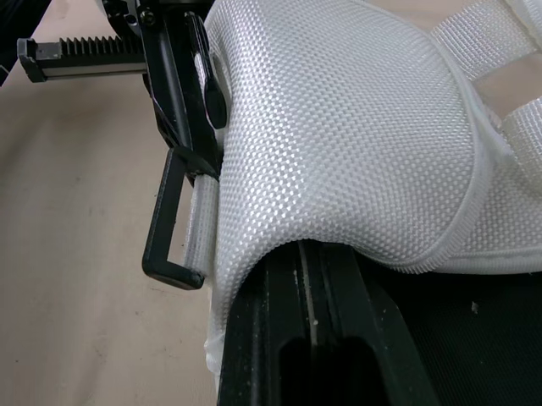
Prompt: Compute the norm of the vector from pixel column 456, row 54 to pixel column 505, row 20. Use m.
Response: 0.025 m

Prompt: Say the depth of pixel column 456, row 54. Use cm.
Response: 14.4 cm

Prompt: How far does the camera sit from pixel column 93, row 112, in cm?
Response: 17.8 cm

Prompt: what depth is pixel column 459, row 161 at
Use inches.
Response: 3.3 in

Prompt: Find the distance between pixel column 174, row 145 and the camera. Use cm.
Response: 8.8 cm

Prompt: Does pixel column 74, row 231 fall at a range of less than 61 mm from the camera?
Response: No

